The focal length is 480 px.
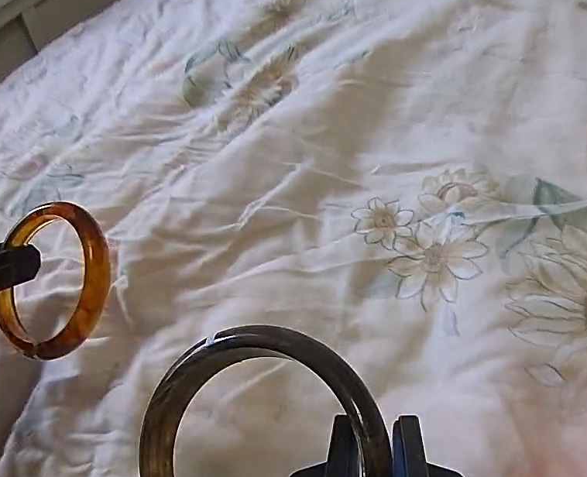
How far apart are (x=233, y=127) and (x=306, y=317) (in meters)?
0.209

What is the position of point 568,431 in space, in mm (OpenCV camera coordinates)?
(122, 84, 175)

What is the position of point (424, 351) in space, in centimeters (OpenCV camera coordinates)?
(6.4, 5.5, 22.3)

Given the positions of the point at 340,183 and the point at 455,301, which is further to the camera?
the point at 340,183

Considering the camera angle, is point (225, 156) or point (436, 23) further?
point (436, 23)

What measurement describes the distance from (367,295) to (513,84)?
0.827ft

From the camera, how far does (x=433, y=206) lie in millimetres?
287

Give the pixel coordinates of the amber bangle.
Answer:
[97, 276]

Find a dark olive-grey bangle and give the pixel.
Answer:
(178, 399)

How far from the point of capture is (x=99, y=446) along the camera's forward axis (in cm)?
23.2

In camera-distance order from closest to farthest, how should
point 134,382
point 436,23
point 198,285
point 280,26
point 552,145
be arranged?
point 134,382, point 198,285, point 552,145, point 436,23, point 280,26

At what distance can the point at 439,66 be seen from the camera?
40.5 centimetres

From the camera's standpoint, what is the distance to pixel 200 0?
2.461 ft

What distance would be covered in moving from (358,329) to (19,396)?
8.51 inches

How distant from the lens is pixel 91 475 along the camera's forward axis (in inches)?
8.70

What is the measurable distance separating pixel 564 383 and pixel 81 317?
0.734 ft

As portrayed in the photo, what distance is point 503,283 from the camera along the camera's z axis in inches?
8.96

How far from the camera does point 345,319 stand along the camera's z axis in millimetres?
251

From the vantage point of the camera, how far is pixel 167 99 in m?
0.453
